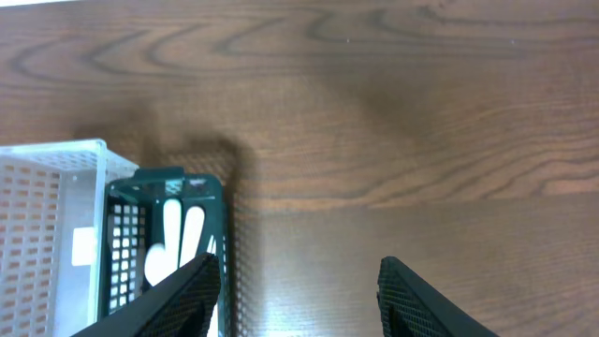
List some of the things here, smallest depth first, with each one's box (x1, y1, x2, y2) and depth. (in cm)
- dark green plastic basket: [98, 167, 230, 336]; 35.7 cm
- white plastic spoon: [144, 199, 182, 286]; 36.7 cm
- white plastic basket: [0, 139, 138, 336]; 38.1 cm

